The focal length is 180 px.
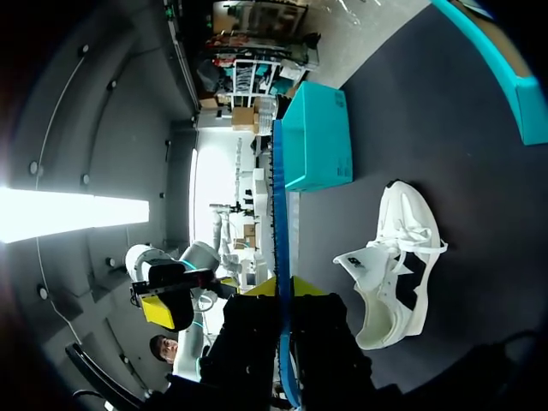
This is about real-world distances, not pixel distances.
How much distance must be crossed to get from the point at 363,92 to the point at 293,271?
3.123 ft

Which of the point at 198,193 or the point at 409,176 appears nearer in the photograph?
the point at 409,176

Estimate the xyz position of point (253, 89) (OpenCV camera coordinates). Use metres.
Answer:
(-0.696, -2.644, 3.230)

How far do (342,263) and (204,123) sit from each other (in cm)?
532.5

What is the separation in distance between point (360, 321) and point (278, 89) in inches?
153.94

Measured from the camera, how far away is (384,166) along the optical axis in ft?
1.104

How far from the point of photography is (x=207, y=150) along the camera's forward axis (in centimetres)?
436.6

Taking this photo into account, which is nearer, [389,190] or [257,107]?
[389,190]

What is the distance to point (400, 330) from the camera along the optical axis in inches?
7.53

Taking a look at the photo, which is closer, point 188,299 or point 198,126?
point 188,299

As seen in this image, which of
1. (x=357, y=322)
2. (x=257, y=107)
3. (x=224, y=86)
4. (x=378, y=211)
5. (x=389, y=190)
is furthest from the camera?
(x=224, y=86)

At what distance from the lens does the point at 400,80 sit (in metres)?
0.241

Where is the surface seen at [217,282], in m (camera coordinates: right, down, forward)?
(-0.097, 0.100, 0.226)

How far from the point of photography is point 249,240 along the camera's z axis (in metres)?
4.194

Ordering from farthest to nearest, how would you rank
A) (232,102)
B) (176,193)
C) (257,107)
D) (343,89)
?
(176,193) → (232,102) → (257,107) → (343,89)

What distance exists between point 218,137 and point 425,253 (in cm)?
508.7

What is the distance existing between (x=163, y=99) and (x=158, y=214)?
9.314ft

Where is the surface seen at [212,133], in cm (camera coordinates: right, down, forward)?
(-202.4, -215.6, 436.5)

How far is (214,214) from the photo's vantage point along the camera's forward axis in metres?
1.676

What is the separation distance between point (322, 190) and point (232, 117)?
243.4cm

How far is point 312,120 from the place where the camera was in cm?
42.6

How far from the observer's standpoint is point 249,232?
4.183 m

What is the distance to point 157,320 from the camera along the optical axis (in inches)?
7.24
